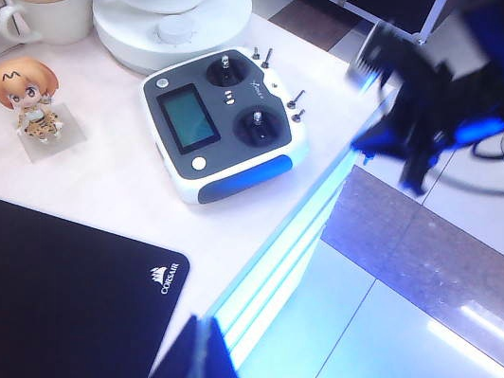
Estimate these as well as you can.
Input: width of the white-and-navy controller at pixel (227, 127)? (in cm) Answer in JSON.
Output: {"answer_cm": 14.9}
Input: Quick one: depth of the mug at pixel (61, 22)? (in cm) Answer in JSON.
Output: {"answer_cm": 53.9}
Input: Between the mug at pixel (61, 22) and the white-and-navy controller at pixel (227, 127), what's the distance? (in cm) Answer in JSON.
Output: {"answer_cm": 27.1}
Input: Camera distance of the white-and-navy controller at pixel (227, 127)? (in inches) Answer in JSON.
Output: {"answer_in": 17.3}
